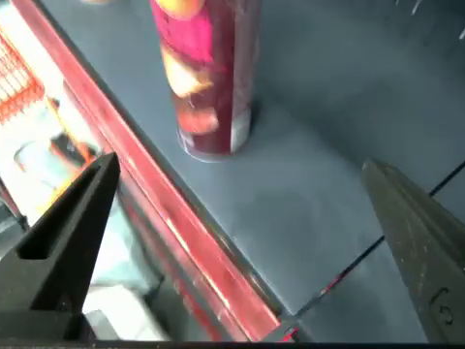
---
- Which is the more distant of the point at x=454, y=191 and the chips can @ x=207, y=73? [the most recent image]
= point at x=454, y=191
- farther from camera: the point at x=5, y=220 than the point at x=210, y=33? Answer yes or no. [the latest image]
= yes
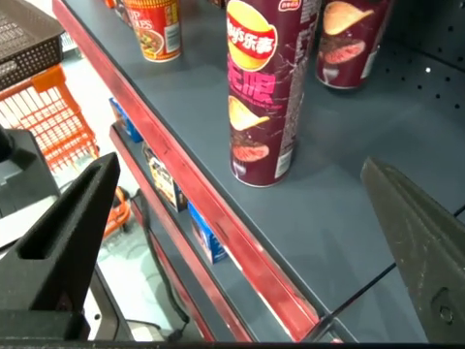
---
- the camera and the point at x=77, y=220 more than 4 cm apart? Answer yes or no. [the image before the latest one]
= yes
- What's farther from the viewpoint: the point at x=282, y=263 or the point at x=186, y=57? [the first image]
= point at x=282, y=263
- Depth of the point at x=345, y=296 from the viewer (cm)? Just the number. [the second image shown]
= 26.7
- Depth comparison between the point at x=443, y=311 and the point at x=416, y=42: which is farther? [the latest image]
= point at x=416, y=42
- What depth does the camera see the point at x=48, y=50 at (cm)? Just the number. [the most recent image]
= 70.3
